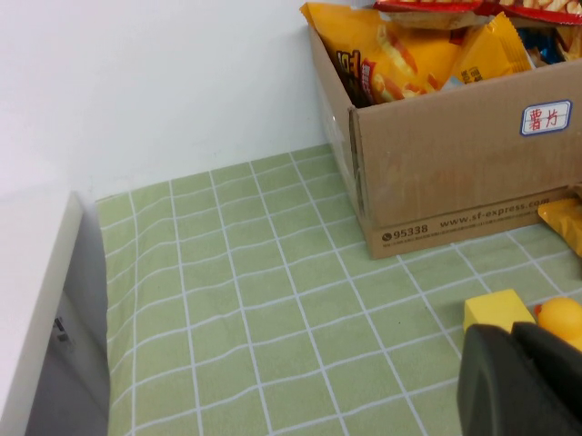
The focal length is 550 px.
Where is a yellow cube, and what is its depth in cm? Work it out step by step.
Pixel: (496, 311)
Edges: (463, 321), (525, 306)
Size in the image = √((525 - 463)² + (321 - 306)²) = 64 px
Real size ≈ 4.6 cm
Depth = focal length · real size / size in the image = 550 · 4.6 / 64 = 39.5 cm
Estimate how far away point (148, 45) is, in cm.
59.3
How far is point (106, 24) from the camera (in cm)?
57.2
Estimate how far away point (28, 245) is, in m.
0.60
